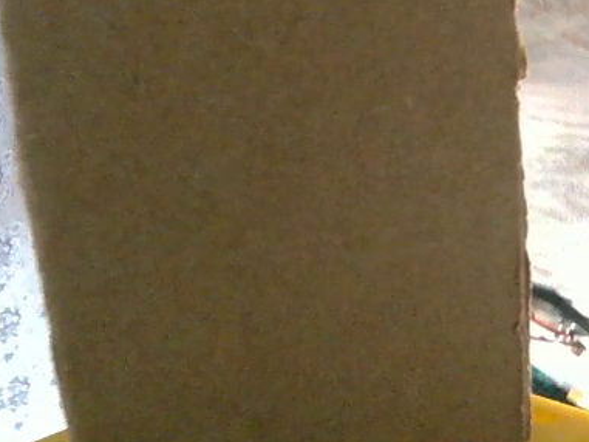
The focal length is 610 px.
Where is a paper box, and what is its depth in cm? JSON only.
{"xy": [265, 169], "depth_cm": 5.5}
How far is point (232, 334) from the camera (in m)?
0.056
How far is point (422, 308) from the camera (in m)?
0.059
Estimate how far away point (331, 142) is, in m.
0.056
